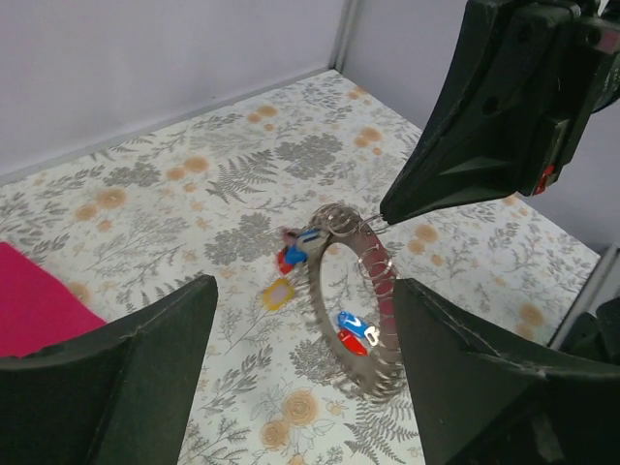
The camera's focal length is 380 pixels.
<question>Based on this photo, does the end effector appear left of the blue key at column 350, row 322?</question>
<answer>yes</answer>
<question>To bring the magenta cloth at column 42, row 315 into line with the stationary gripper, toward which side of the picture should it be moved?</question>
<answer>right</answer>
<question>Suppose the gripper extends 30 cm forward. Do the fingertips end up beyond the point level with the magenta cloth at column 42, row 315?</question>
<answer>yes</answer>
